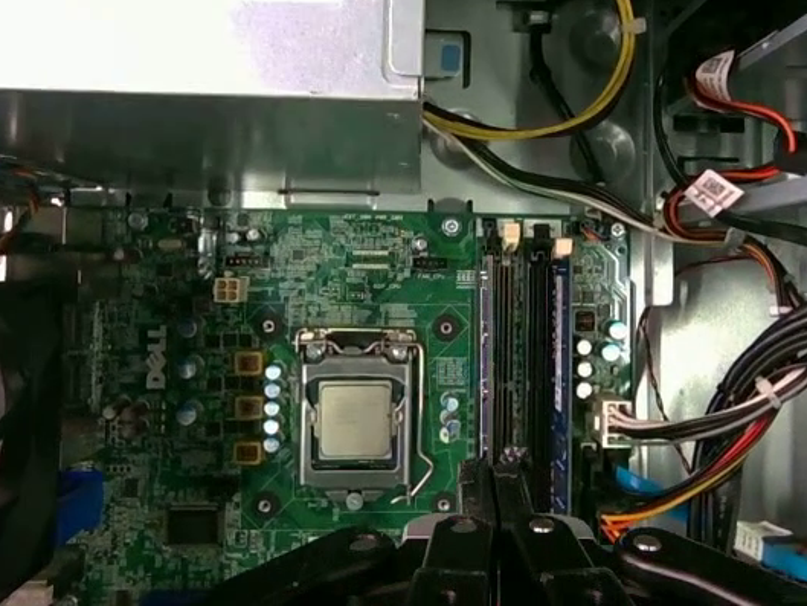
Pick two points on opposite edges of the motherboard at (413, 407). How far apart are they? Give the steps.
Real size ≈ 20.9 cm
Edge pixels: (89, 407), (589, 407)
Size in pixels = 589 − 89 = 500 px
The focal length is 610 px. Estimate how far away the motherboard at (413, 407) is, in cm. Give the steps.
Distance = focal length × real size / size in pixels = 610 × 20.9 / 500 = 25.5 cm
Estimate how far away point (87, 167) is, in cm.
20.6
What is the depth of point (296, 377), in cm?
25.3
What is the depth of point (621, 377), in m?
0.257
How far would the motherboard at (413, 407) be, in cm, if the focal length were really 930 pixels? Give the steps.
Distance = focal length × real size / size in pixels = 930 × 20.9 / 500 = 38.9 cm
